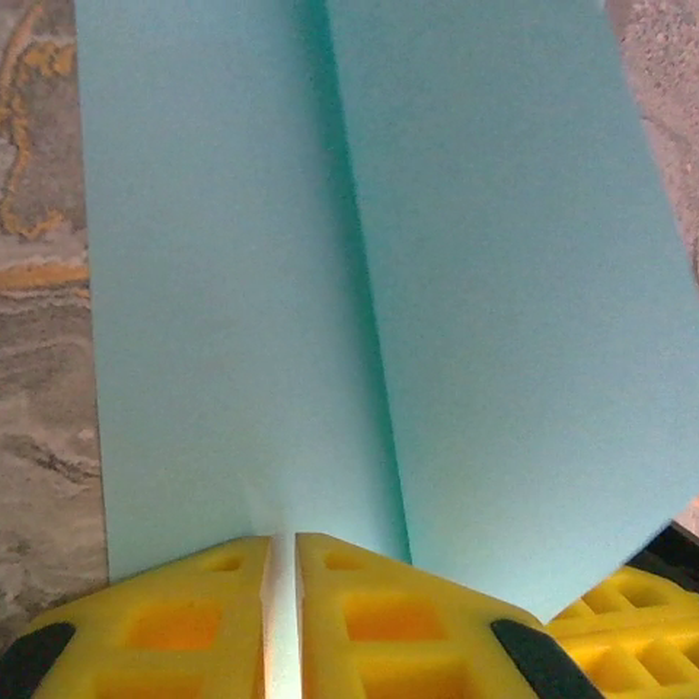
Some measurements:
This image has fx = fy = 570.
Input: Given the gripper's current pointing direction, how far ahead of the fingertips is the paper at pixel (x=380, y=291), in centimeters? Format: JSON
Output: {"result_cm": 1.3}
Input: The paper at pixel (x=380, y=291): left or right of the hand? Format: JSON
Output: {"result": "right"}
